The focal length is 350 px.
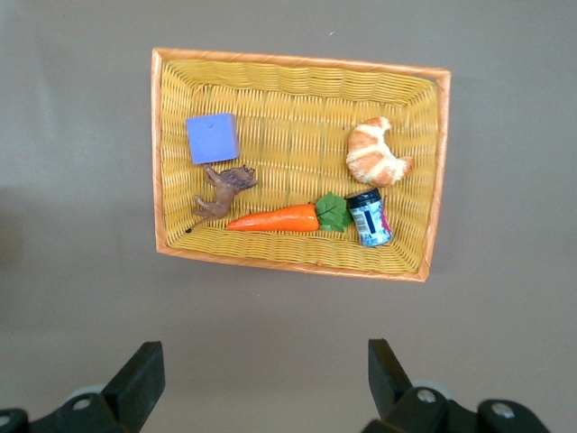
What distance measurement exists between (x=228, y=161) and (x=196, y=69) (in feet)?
0.44

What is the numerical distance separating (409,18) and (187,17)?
1.061 ft

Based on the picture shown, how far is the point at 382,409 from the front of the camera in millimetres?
124

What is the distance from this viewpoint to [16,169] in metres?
0.57

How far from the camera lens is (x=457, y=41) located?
49.0 centimetres

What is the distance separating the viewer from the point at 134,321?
23.37 inches

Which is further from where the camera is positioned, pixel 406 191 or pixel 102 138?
pixel 102 138

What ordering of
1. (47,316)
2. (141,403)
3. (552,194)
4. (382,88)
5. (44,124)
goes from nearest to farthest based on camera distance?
1. (141,403)
2. (382,88)
3. (552,194)
4. (44,124)
5. (47,316)

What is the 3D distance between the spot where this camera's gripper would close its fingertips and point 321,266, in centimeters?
33.8

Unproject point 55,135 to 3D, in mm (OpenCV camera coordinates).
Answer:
(-377, -132, 555)

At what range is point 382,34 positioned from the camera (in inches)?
19.53

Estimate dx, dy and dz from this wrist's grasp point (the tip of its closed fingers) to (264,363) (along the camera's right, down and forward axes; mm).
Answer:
(-33, 187, 424)

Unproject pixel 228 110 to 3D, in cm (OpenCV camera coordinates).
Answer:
(-9.3, -16.1, 52.2)

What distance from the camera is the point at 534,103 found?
495mm

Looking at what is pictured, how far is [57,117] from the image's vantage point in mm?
550

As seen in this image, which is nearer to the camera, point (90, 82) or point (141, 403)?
point (141, 403)

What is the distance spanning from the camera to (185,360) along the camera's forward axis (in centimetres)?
59.8

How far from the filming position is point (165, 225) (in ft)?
1.65

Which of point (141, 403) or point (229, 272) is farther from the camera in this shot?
point (229, 272)

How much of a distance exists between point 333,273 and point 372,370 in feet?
1.15

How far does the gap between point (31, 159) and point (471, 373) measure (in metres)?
0.80

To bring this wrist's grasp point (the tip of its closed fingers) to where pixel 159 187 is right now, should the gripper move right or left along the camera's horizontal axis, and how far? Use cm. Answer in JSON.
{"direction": "left", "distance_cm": 17.2}

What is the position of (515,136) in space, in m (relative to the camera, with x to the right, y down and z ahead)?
(0.328, -0.119, 0.504)

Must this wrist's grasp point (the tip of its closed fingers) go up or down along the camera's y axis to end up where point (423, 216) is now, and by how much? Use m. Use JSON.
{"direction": "up", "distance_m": 0.062}

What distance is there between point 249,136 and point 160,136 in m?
0.13

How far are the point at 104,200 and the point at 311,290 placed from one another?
367 millimetres

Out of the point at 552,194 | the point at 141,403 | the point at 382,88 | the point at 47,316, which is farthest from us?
the point at 47,316
